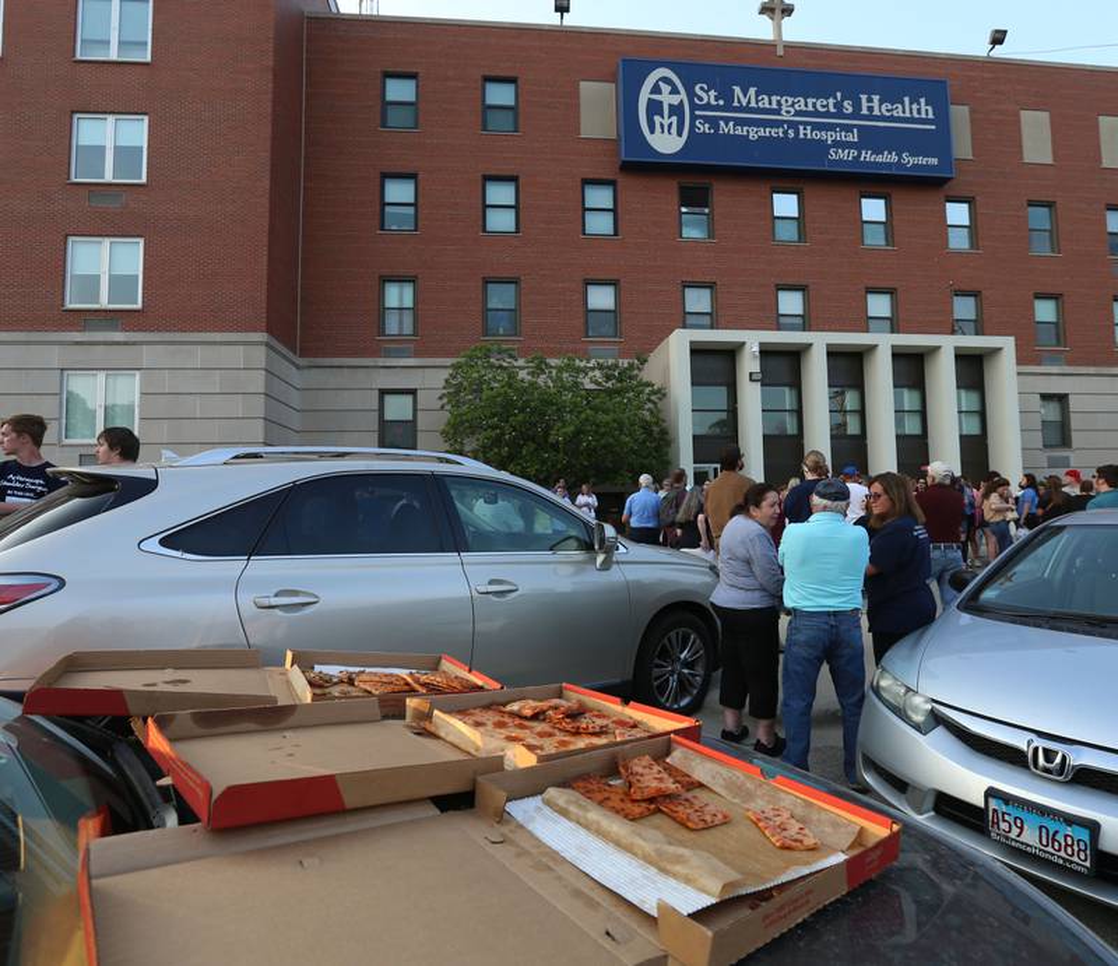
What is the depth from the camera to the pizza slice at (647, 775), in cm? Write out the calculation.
Edge pixels: (624, 784), (681, 784)
Real span parallel to the image plane ≈ 12.8 cm
Span in the image = 681 − 624 = 57 px
Focal length ≈ 740 px
Distance from the camera = focal length × real span ÷ span in the image = 740 × 12.8 ÷ 57 = 166.2 cm
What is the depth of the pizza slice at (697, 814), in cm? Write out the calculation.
Edge pixels: (655, 804), (730, 819)
Real span parallel to the image plane ≈ 15.9 cm
Span in the image = √((730 − 655)² + (819 − 804)²) = 76 px
Distance from the camera = focal length × real span ÷ span in the image = 740 × 15.9 ÷ 76 = 154.8 cm
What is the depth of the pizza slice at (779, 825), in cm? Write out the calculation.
Edge pixels: (746, 813), (819, 846)
Real span parallel to the image plane ≈ 15.7 cm
Span in the image = √((819 − 746)² + (846 − 813)²) = 80 px
Distance from the camera = focal length × real span ÷ span in the image = 740 × 15.7 ÷ 80 = 145.2 cm
